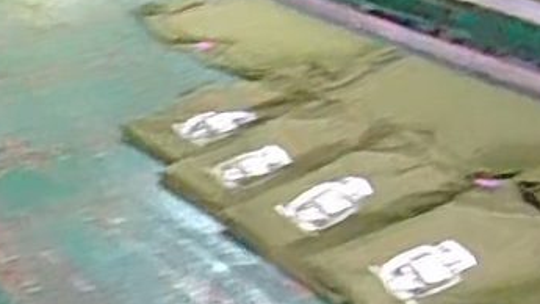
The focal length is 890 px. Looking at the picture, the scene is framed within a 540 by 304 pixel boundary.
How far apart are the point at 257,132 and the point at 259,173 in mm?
135

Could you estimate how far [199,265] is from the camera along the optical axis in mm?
1119

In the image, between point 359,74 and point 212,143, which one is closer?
point 212,143

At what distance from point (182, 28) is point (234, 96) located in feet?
1.690

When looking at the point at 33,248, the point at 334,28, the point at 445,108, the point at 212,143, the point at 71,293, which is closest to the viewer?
the point at 71,293

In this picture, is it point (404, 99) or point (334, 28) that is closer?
point (404, 99)

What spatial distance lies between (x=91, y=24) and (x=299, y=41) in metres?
0.469

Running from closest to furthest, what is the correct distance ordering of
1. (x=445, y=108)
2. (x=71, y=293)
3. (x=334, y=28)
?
1. (x=71, y=293)
2. (x=445, y=108)
3. (x=334, y=28)

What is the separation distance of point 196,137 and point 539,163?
0.552 metres

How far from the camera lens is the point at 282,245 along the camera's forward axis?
3.797 feet

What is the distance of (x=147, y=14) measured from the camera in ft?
6.442

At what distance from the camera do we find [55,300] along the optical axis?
103.0cm

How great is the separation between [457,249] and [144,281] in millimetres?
395

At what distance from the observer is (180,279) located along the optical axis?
42.77 inches

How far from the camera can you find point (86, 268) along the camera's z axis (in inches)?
43.95

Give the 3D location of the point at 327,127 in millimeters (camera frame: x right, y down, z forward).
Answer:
(97, -41, 1493)

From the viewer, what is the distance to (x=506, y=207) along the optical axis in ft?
4.005

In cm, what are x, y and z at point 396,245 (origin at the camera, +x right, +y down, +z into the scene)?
(16.2, 11.9, 114.4)

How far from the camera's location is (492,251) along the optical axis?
1142 mm

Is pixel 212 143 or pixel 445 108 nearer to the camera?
pixel 212 143

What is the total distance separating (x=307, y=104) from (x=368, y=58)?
30.9 cm

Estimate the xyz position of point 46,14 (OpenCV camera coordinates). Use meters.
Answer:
(-0.501, -0.306, 1.968)

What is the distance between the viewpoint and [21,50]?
1.758 metres
